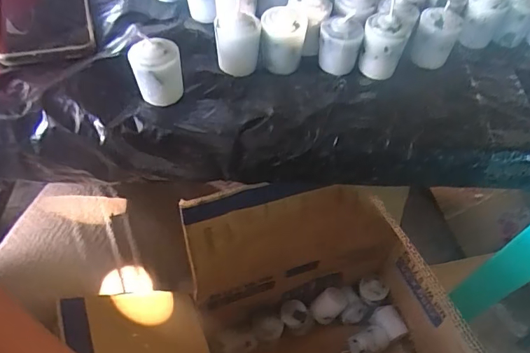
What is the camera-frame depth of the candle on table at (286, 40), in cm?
37.6
